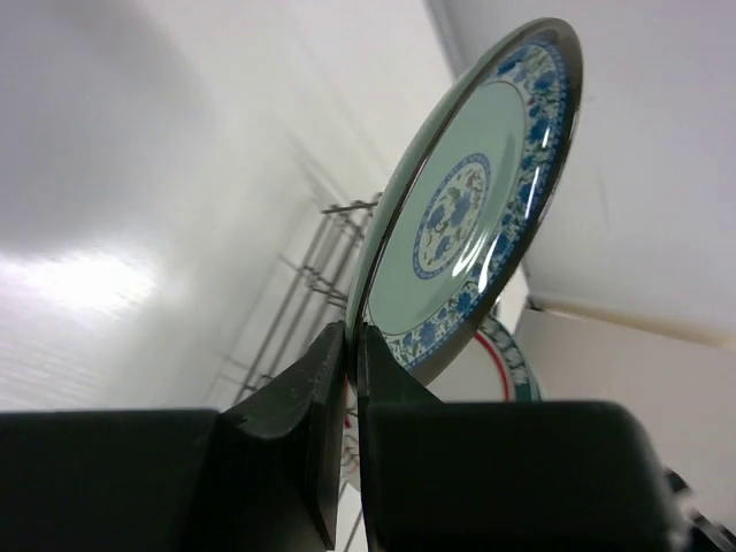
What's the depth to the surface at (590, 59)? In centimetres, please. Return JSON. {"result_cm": 54.6}
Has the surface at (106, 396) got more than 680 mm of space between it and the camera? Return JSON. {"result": false}
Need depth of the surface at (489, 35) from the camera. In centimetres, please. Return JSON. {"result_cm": 57.0}
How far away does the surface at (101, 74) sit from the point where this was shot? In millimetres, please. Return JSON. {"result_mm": 251}
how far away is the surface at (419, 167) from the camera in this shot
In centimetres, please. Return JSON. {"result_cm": 11.7}
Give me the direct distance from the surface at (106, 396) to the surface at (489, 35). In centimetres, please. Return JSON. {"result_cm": 57.5}
